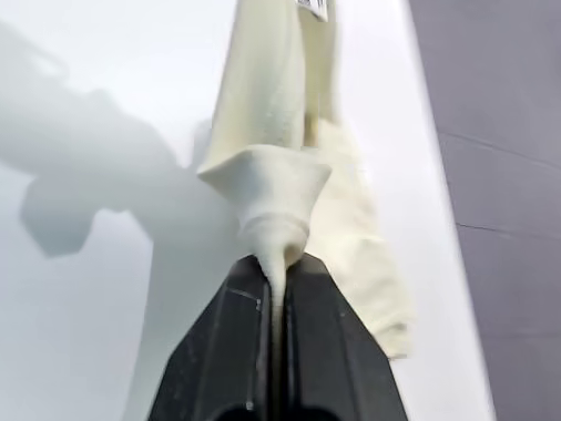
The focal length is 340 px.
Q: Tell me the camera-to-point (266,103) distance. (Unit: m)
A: 0.116m
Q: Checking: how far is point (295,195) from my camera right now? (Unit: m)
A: 0.090m
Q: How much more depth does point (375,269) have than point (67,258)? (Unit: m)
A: 0.070m
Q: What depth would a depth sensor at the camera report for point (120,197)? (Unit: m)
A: 0.254m
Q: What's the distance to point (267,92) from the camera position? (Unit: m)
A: 0.117m
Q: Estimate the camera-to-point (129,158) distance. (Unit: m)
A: 0.268m
